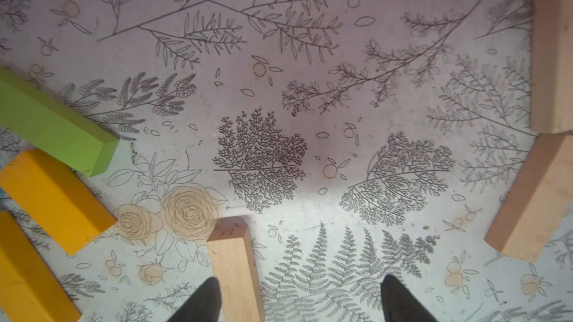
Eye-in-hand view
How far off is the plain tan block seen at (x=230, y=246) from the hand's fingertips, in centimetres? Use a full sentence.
Measured at the fingertips, my distance to the plain tan block seen at (x=230, y=246) is 6.6 centimetres.

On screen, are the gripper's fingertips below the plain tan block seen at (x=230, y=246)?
Yes.

